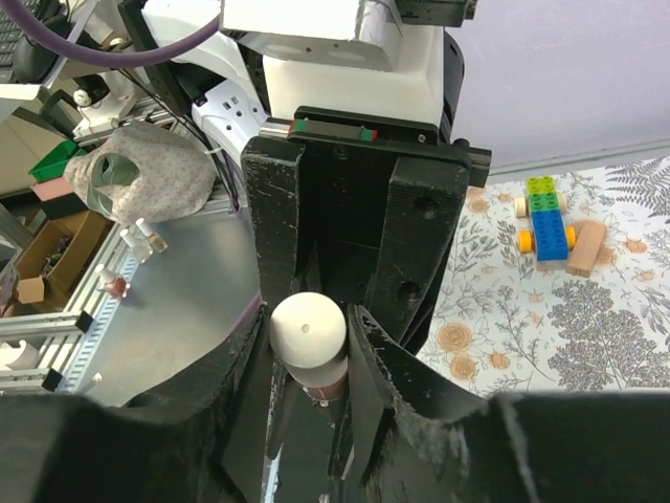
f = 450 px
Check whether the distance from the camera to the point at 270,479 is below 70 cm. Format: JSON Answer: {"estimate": true}
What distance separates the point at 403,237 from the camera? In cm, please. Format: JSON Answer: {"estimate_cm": 14.8}
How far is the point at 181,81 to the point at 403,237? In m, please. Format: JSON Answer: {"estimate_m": 0.391}
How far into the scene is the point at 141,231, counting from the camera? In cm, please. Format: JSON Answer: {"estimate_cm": 79.1}
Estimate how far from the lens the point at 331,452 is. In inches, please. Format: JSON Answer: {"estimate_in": 18.7}
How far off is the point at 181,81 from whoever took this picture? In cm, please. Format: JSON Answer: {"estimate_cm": 45.2}
